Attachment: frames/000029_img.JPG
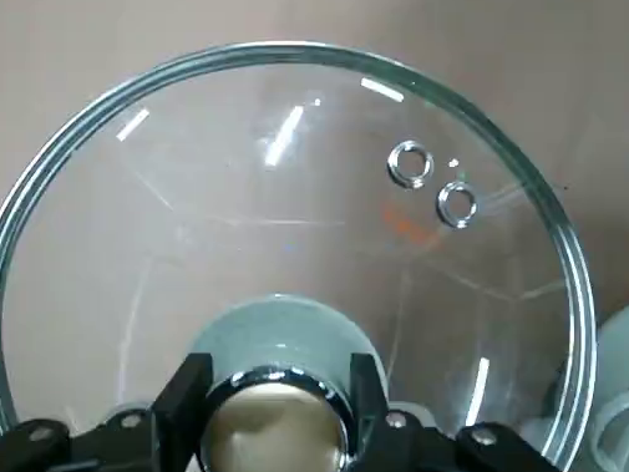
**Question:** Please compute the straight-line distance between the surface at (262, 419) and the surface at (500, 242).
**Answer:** Approximately 4.2 inches

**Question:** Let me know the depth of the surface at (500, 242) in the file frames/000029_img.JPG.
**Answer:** Approximately 7.0 inches

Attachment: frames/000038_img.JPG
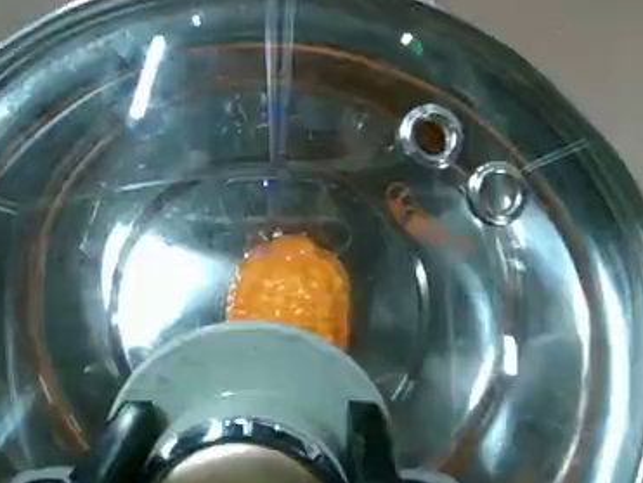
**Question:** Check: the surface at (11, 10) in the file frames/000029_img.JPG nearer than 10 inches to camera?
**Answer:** No

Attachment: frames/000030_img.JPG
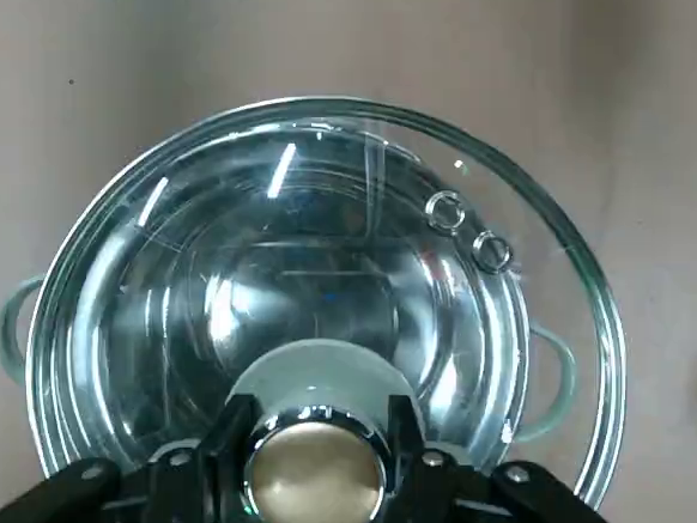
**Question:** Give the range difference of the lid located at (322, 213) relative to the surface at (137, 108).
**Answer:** Approximately -4.8 inches

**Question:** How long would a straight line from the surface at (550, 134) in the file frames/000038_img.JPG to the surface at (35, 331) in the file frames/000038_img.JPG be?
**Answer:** Approximately 6.1 inches

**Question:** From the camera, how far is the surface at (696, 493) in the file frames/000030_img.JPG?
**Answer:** Approximately 16.2 inches

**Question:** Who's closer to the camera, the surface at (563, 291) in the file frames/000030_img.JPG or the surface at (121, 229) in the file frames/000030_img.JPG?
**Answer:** The surface at (121, 229) in the file frames/000030_img.JPG

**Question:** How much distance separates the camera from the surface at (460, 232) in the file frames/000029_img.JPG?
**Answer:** Approximately 7.4 inches

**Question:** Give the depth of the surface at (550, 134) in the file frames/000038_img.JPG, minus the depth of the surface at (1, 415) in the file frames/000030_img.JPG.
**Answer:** -7.2 inches

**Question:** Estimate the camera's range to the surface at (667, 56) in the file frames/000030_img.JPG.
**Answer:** Approximately 14.4 inches

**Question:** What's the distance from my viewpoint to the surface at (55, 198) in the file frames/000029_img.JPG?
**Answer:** Approximately 7.3 inches

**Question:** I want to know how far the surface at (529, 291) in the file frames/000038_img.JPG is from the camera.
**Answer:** Approximately 7.5 inches

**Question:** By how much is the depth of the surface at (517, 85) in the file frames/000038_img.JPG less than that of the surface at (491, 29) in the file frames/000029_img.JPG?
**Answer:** 8.6 inches

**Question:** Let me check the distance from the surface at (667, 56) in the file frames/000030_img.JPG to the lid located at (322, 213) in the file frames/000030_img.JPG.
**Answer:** Approximately 13.1 inches

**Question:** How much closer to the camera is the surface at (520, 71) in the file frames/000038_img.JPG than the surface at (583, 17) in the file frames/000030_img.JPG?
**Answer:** 7.4 inches

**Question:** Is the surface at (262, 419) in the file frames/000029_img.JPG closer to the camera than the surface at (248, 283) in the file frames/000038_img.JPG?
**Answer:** Yes

